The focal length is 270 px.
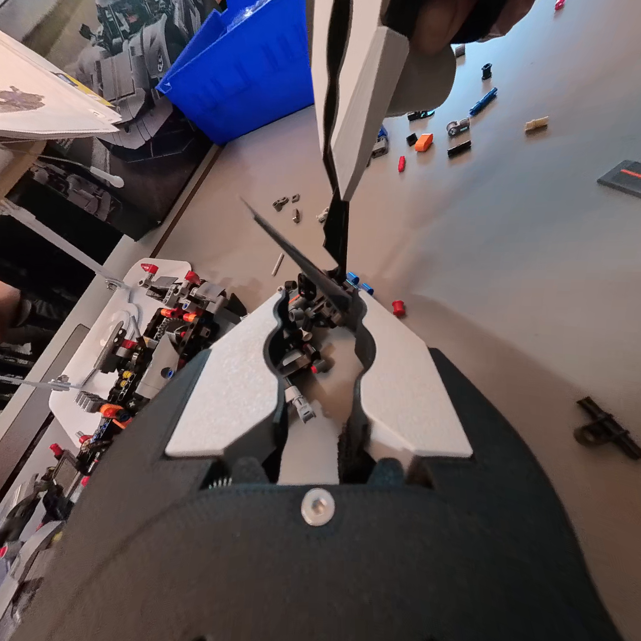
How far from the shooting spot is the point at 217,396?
75 millimetres

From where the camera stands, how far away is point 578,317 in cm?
13.0

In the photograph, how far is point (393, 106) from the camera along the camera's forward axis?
0.12 meters

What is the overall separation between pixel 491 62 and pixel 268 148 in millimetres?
258

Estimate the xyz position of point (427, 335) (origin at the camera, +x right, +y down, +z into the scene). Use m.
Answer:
(0.064, 0.009, 0.160)

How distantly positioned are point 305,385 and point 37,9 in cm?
52.2

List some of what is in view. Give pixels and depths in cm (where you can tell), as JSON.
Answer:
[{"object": "sub-assembly", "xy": [312, 312], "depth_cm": 17.3}, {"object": "blue bin", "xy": [242, 76], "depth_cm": 34.2}, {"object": "red bush", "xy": [398, 308]}]

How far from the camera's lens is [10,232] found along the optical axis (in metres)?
0.69

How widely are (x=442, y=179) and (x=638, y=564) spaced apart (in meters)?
0.22

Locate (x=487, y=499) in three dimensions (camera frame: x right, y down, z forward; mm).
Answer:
(33, 36, 54)

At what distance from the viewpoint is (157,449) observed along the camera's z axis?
6.3 cm

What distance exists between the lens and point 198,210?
1.282 feet

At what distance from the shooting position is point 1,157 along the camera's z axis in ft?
0.74

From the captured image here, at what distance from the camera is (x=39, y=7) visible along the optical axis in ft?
1.01

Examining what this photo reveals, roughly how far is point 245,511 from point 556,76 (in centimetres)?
31.5

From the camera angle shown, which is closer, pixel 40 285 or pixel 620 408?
pixel 620 408

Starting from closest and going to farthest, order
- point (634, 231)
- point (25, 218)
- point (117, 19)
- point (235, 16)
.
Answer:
point (634, 231) < point (25, 218) < point (117, 19) < point (235, 16)

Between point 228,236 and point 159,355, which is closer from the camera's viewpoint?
point 159,355
